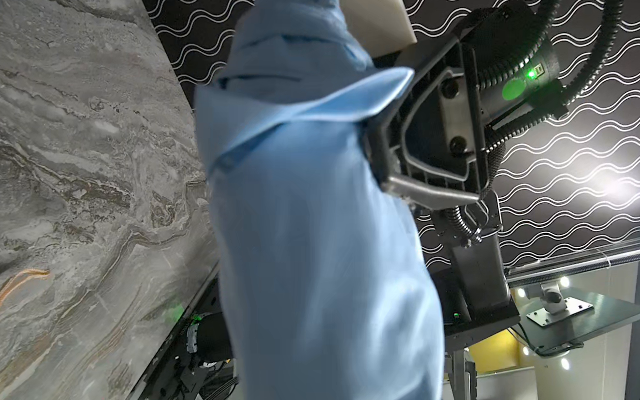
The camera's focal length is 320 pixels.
Would you say the spot at x=579, y=223 sits under 0.3 m away from the camera?
A: No
B: Yes
-> A
Could you estimate how far the spot at x=89, y=315 is from the camera?
A: 0.358 m
B: 0.706 m
-> A
The spot at x=167, y=54 or the spot at x=10, y=269, which one's closer?
A: the spot at x=167, y=54
B: the spot at x=10, y=269
-> B
Tell me how far into the scene the spot at x=171, y=395 sits, measured from the camera.
A: 0.252 m
B: 0.676 m
C: 0.413 m
-> C
Find the depth of the spot at x=508, y=258.
A: 0.399 m
B: 0.664 m
C: 1.105 m
D: 1.839 m
-> B
Is the spot at x=72, y=229 in excess of 0.5 m from the lens?
A: Yes
B: No
-> B
